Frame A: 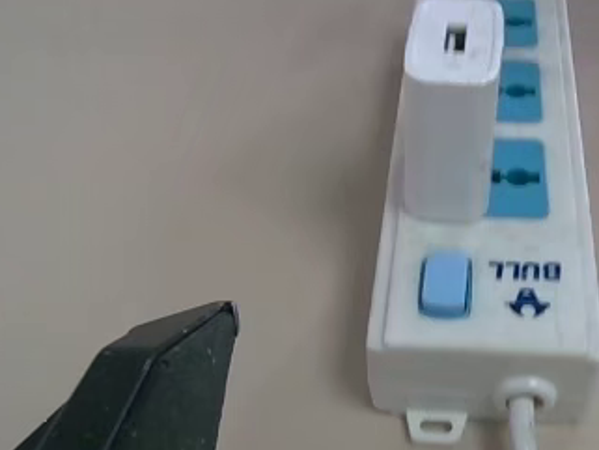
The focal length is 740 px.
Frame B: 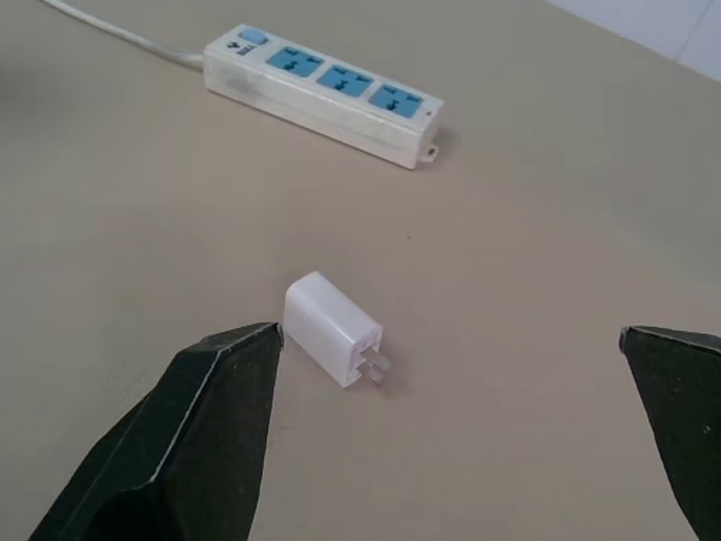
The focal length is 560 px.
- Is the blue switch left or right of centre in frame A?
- Right.
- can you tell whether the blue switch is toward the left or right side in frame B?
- Left.
